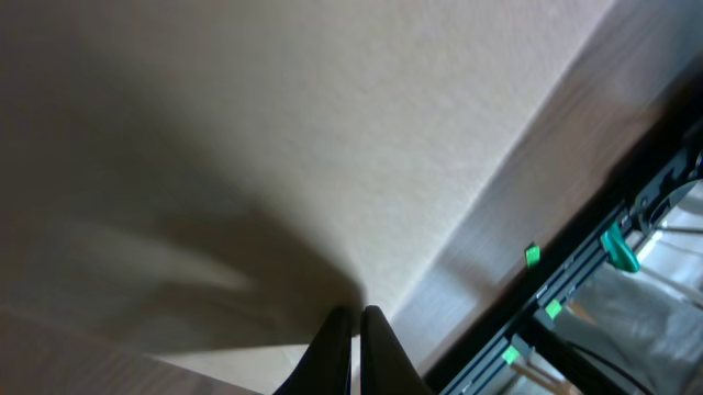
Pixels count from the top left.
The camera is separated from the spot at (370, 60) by 20.7 centimetres.
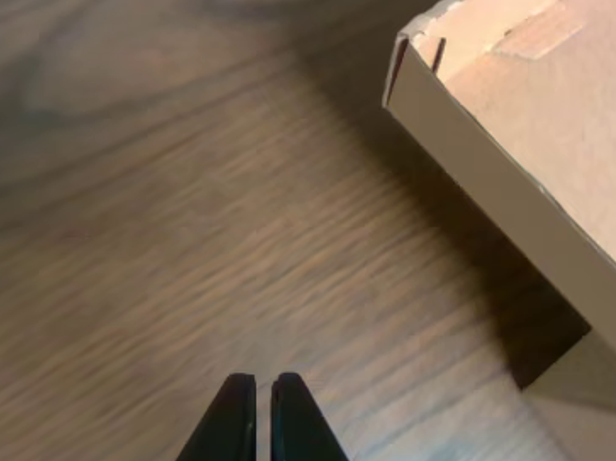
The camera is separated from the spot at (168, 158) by 26.0 centimetres.
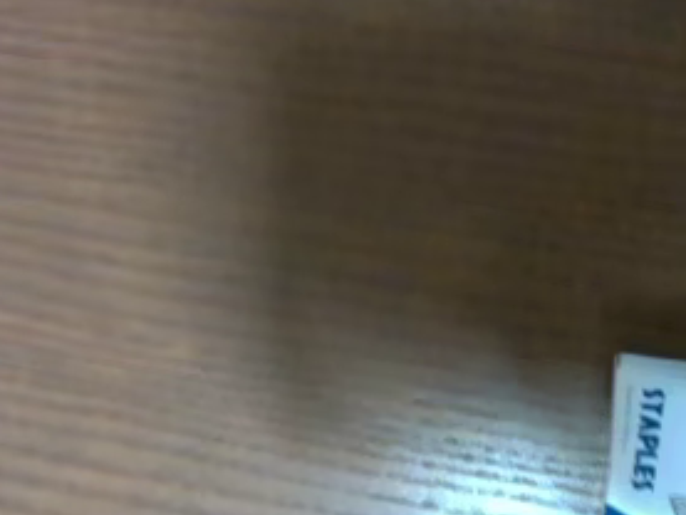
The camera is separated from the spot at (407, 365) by 14.8 centimetres.
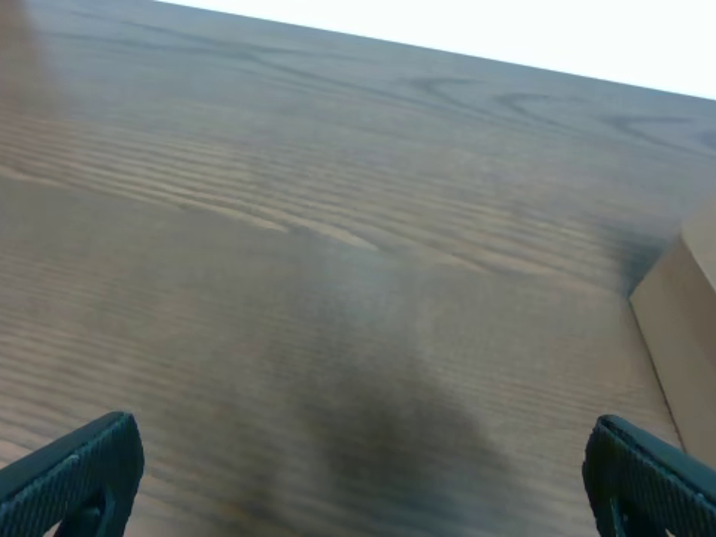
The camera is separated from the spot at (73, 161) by 35.4 centimetres.
